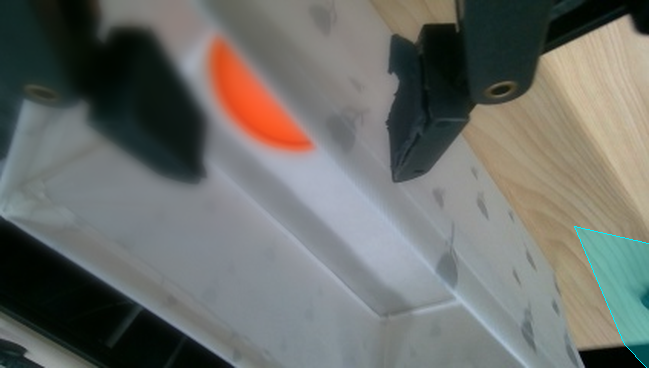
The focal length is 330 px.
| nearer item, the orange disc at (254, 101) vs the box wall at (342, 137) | The box wall |
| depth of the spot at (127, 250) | 32.6 cm |
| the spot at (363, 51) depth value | 21.5 cm |
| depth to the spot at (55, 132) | 26.8 cm |
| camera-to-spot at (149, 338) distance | 158.4 cm |
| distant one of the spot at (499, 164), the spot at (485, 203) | The spot at (499, 164) |
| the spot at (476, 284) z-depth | 19.0 cm |
